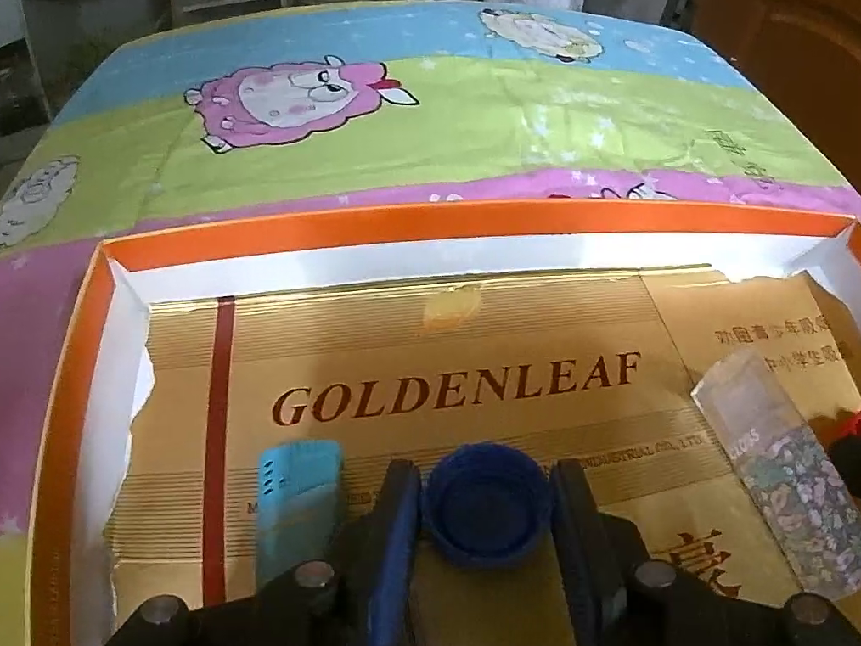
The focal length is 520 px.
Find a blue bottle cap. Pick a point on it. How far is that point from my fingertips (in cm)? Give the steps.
Where the fingertips would meet: pixel (488, 476), depth ≈ 13.1 cm
Blue bottle cap: pixel (483, 512), depth ≈ 11.4 cm
Forward = object depth - fingertip depth = 11.4 - 13.1 = -1.7 cm
Right of the fingertips ≈ -0.1 cm
Down from the fingertips ≈ 0.4 cm
Distance = sqrt(forward^2 + right^2 + down^2) = sqrt((-1.7)^2 + (-0.1)^2 + 0.4^2) = 1.7 cm
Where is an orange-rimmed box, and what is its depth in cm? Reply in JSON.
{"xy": [462, 216], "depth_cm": 15.4}
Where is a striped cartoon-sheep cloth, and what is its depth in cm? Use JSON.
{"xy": [411, 121], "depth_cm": 23.7}
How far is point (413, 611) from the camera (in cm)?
10.7
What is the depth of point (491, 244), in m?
0.165
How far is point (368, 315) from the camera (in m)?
0.160
